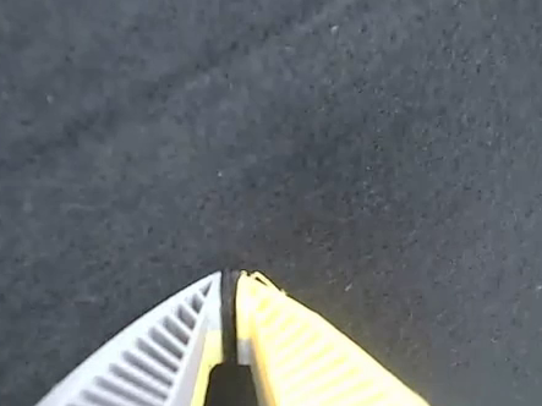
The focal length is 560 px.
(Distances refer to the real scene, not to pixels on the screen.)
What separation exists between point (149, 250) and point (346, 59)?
6.3 centimetres

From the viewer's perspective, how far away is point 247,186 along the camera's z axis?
5.08 inches

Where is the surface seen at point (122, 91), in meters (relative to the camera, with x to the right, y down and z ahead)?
(-0.030, -0.023, 0.114)

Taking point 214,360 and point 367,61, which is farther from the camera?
point 367,61

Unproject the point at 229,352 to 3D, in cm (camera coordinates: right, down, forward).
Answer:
(-0.9, 3.4, 12.5)

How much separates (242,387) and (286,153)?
5.5 centimetres

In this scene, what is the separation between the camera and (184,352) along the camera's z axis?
0.099 m

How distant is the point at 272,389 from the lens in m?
0.093

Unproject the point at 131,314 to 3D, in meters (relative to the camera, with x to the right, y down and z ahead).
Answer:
(-0.031, 0.025, 0.124)

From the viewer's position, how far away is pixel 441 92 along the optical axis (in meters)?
0.140

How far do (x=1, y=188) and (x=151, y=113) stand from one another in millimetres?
33

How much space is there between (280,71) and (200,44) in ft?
0.063

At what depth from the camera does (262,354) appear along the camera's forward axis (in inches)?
3.99

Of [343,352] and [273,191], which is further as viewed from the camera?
[273,191]

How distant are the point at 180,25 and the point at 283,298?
60 mm

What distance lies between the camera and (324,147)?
0.133 metres

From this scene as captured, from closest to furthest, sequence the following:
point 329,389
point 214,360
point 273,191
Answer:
point 329,389 < point 214,360 < point 273,191

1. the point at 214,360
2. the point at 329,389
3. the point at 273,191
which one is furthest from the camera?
the point at 273,191

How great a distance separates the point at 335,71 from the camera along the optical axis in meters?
0.130

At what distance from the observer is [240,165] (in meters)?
0.127

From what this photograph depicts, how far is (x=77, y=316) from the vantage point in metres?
0.122

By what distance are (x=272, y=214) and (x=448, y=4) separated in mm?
66

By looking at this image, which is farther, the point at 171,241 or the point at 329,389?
the point at 171,241
